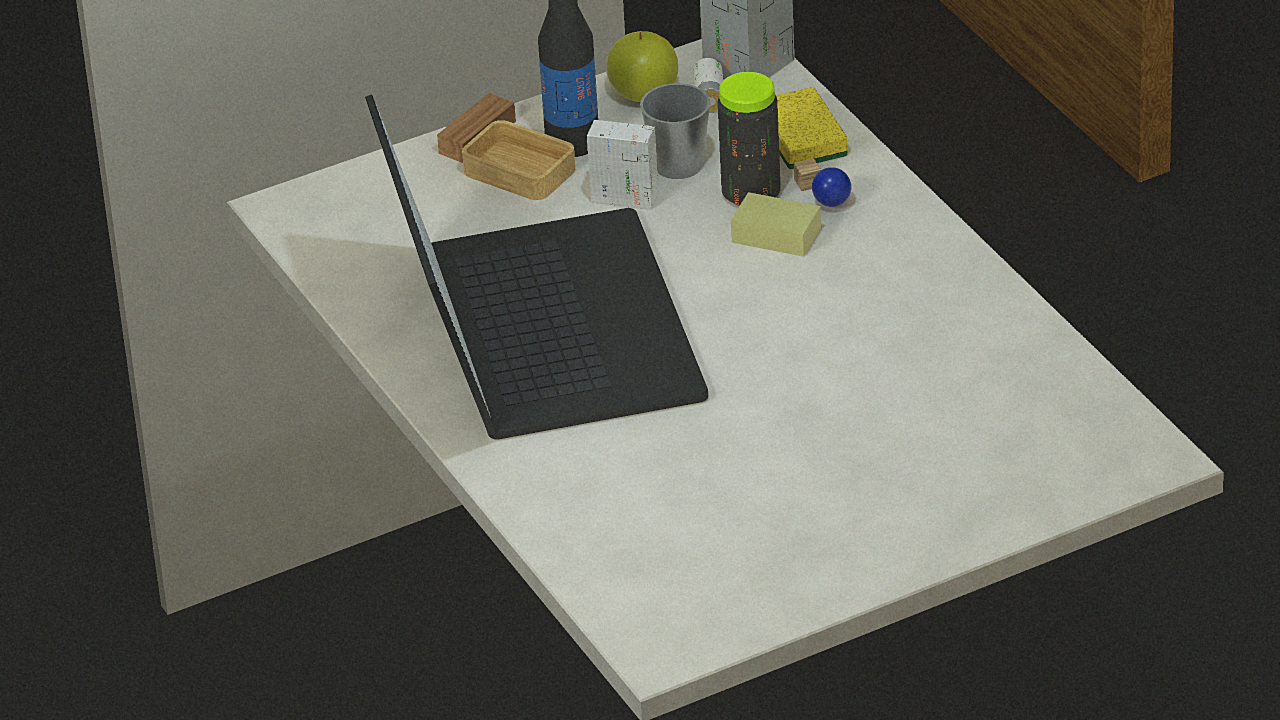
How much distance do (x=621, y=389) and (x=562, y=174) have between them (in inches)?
15.33

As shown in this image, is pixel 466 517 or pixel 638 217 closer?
pixel 638 217

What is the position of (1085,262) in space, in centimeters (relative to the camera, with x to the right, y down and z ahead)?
(60.0, -13.1, 665.3)

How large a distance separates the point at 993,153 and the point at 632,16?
62.8 cm

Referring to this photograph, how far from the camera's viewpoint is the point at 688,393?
16.610 feet

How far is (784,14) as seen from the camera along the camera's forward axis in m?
5.500

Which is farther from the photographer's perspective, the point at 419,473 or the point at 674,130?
the point at 419,473

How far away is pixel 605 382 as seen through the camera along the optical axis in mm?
5082

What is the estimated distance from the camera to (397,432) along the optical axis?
20.305 ft

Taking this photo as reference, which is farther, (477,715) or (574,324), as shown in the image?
(477,715)

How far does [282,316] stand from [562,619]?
1249 millimetres

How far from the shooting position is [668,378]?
508.4cm

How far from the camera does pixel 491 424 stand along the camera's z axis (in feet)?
16.473

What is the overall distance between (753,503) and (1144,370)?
162.5 centimetres

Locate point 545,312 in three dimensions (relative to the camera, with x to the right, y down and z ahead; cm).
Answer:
(-9.9, -5.0, 518.1)

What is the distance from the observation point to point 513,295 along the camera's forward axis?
5.207m

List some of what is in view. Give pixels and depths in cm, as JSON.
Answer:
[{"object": "block", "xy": [473, 124], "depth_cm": 543.6}, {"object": "cube", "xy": [805, 173], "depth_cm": 533.9}]

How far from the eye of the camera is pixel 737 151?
17.336 feet
